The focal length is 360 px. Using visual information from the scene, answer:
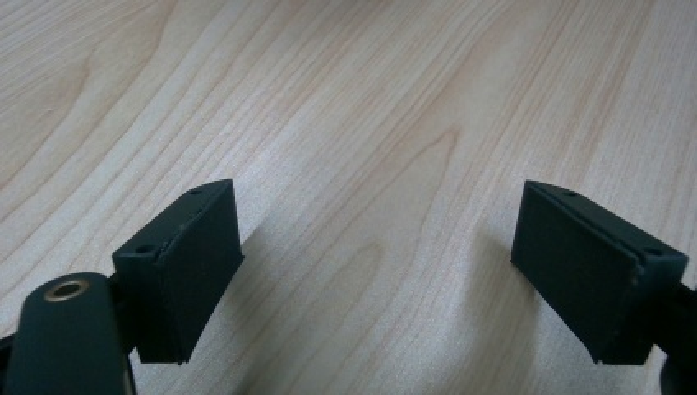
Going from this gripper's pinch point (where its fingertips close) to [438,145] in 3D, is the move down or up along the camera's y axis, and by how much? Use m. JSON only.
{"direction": "up", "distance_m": 0.025}

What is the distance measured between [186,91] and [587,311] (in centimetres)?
13.6

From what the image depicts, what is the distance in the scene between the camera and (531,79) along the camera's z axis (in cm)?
13.3

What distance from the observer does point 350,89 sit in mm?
130

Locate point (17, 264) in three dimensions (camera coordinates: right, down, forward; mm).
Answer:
(-95, 19, 102)

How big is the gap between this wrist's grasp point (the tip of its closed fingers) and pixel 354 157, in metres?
0.02

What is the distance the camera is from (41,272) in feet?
0.33

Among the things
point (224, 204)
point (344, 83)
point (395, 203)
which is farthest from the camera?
point (344, 83)

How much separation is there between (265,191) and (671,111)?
0.14 metres

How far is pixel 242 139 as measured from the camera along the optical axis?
121 millimetres

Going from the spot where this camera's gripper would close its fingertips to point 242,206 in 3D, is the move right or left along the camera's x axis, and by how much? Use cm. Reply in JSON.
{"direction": "left", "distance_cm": 4.2}

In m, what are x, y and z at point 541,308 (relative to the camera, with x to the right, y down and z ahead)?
(0.053, 0.030, 0.097)

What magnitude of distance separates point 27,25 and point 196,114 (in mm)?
89

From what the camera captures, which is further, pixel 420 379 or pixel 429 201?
pixel 429 201

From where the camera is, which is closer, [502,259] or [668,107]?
[502,259]

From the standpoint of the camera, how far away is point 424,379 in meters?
0.09

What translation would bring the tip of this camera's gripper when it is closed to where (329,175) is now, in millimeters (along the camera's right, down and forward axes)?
(-16, -15, 1)

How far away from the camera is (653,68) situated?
0.445 feet

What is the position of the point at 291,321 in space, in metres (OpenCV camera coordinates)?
(-0.015, 0.033, 0.095)

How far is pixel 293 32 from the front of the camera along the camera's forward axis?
14.3 cm

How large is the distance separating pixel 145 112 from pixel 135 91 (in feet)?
0.04

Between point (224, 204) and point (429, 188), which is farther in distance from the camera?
point (429, 188)

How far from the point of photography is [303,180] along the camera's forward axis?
0.374 ft

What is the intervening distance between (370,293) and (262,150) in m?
0.06

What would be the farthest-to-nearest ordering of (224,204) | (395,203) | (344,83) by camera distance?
1. (344,83)
2. (395,203)
3. (224,204)

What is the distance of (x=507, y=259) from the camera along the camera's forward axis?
10.3 centimetres

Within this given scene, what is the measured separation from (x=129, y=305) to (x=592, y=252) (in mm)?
84
